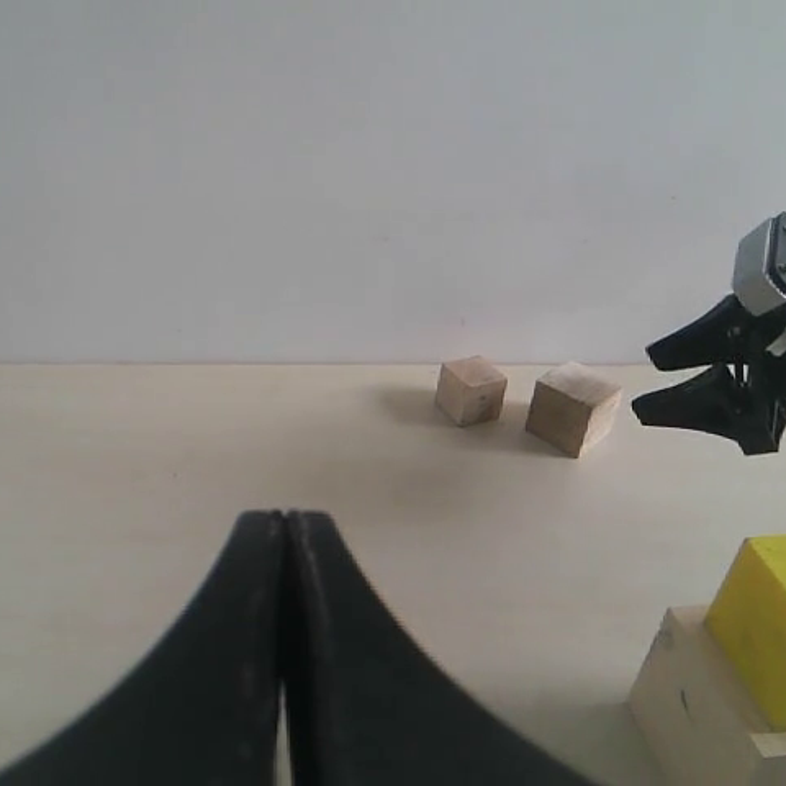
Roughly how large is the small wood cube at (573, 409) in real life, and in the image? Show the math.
Real size ≈ 7.0 cm
Opposite edges: (535, 387), (609, 430)
Size in the image = √((609 - 535)² + (430 - 387)²) = 86 px
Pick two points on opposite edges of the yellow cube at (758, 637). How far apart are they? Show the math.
Real size ≈ 7.3 cm
Opposite edges: (758, 537), (758, 704)
Size in the image = 704 - 537 = 167 px
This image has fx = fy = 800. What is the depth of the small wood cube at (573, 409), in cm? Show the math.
Depth = focal length · real size / size in the image = 800 · 7.0 / 86 = 65.1 cm
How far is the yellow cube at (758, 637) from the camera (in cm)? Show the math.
Depth = focal length · real size / size in the image = 800 · 7.3 / 167 = 35.0 cm
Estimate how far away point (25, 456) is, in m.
0.606
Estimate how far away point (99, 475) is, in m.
0.592
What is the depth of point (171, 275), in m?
0.676
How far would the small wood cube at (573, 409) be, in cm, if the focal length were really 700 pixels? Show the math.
Depth = focal length · real size / size in the image = 700 · 7.0 / 86 = 57.0 cm
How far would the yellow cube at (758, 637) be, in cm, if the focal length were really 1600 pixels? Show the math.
Depth = focal length · real size / size in the image = 1600 · 7.3 / 167 = 69.9 cm
